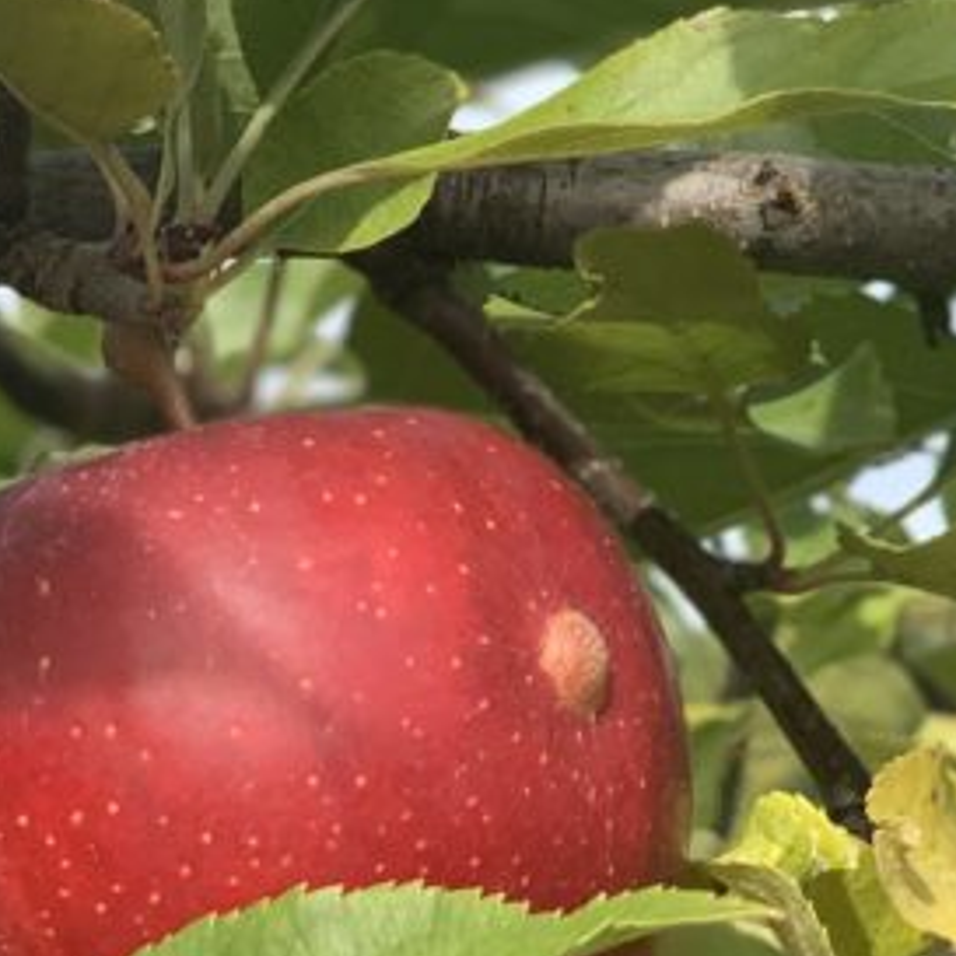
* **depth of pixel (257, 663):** 0.495 m.
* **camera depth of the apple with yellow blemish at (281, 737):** 0.493 m.
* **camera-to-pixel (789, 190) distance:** 0.518 m.
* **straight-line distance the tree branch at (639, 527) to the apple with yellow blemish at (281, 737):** 0.062 m.
